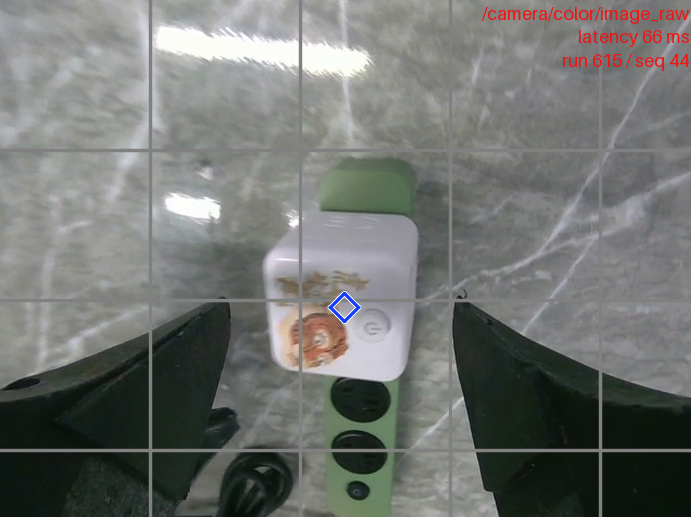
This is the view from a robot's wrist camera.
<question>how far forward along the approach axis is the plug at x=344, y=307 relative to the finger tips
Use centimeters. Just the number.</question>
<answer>0.8</answer>
